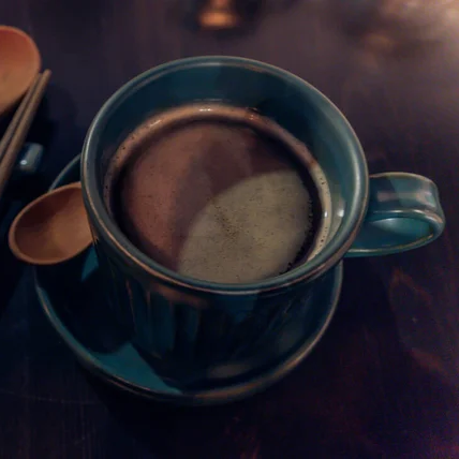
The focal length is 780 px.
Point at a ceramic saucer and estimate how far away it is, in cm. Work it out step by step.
Pixel: (123, 360)
Edges: (42, 305), (295, 365)
Apparent size = sqrt((295 - 42)**2 + (365 - 305)**2) = 260 px
Actual size ~ 9.4 cm
Depth = focal length * actual size / apparent size = 780 * 9.4 / 260 = 28.2 cm
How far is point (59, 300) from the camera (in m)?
0.289
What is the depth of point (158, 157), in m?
0.289
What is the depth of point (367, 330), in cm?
30.0
